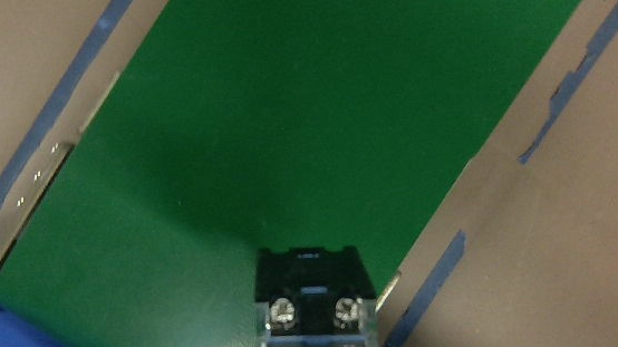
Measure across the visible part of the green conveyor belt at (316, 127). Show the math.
True size ≈ 14.1 cm
Edge pixels: (159, 20), (435, 208)
Size in the image = √((435 − 159)² + (208 − 20)²) = 334 px
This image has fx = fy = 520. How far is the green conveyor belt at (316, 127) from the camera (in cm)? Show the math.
Depth = focal length × true size / size in the image = 520 × 14.1 / 334 = 22.0 cm
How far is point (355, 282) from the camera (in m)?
0.139
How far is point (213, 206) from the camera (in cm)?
22.1
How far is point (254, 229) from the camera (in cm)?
22.1
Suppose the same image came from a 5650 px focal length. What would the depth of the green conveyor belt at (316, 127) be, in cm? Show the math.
Depth = focal length × true size / size in the image = 5650 × 14.1 / 334 = 238.5 cm
